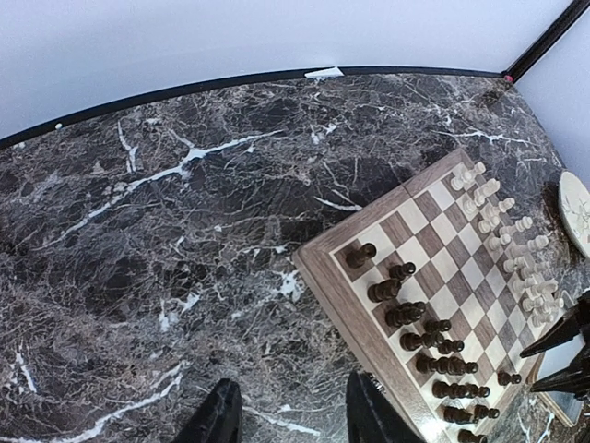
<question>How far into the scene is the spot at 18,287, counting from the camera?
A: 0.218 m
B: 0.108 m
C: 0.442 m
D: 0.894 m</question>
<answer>A</answer>
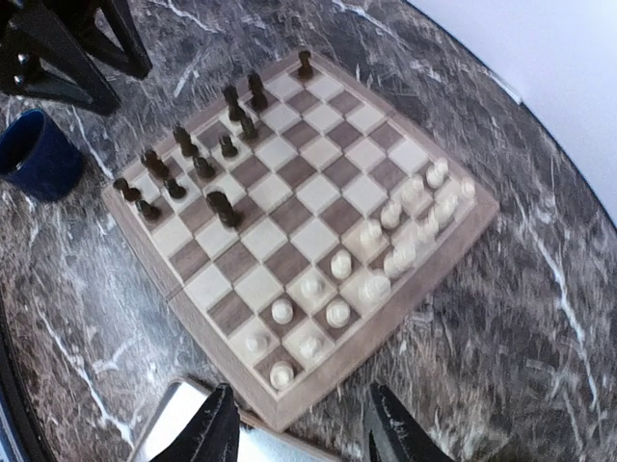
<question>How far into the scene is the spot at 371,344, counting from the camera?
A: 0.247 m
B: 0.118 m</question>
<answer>A</answer>
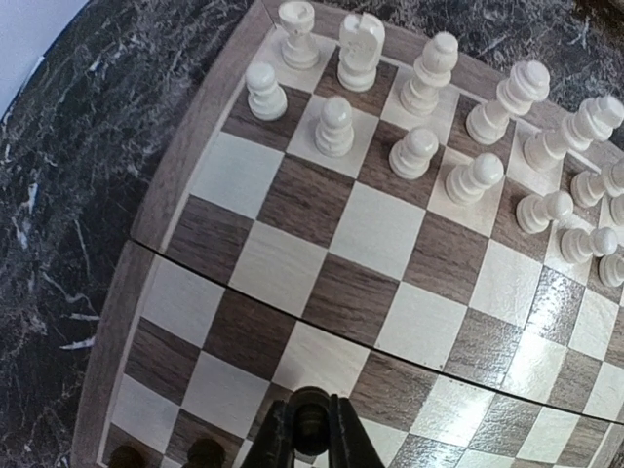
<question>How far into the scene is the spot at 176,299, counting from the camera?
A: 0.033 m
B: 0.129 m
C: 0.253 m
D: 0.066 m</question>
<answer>B</answer>
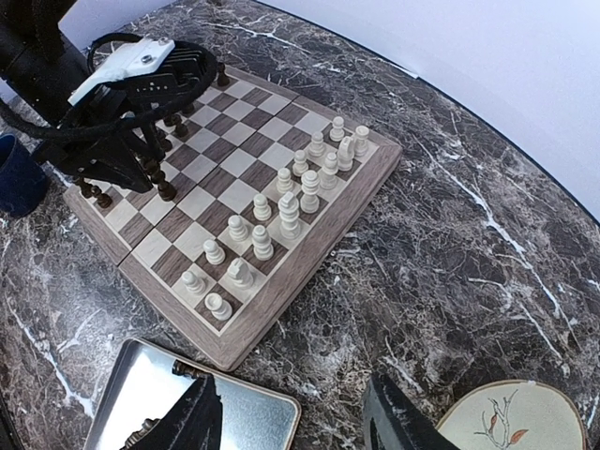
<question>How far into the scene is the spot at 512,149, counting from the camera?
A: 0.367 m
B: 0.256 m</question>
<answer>A</answer>
